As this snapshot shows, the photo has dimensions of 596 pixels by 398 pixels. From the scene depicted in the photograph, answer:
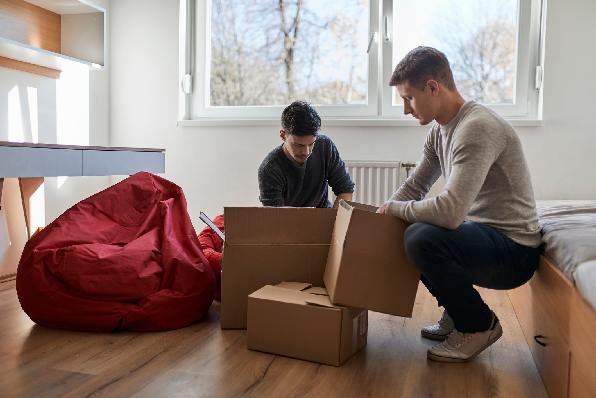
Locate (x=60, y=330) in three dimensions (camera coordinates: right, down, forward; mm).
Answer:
(-782, 433, 1541)

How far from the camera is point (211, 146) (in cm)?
297

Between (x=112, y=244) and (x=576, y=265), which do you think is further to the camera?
(x=112, y=244)

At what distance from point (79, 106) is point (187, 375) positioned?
2.23m

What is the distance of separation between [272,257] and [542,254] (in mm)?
809

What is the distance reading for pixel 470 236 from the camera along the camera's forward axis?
1246 millimetres

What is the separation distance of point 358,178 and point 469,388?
5.23 ft

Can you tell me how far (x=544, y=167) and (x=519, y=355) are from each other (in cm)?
140

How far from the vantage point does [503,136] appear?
49.0 inches

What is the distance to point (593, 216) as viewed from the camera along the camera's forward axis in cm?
156

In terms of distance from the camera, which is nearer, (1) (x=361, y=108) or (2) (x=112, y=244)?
(2) (x=112, y=244)

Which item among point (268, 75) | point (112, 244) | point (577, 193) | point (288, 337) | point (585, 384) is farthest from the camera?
point (268, 75)

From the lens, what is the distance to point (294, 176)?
1.93 metres

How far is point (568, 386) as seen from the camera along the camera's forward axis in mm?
1003

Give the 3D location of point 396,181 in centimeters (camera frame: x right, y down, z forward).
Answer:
(55, -10, 262)

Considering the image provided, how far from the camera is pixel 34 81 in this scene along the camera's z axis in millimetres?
2570

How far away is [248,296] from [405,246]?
483mm

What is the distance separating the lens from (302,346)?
1331 millimetres

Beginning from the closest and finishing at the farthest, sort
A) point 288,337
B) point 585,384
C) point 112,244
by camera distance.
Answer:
point 585,384 < point 288,337 < point 112,244

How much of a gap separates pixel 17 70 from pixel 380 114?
1999mm

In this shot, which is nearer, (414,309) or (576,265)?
(576,265)

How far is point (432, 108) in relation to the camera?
1.34 meters

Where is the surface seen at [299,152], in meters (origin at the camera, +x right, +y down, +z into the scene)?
(0.01, -0.18, 1.79)
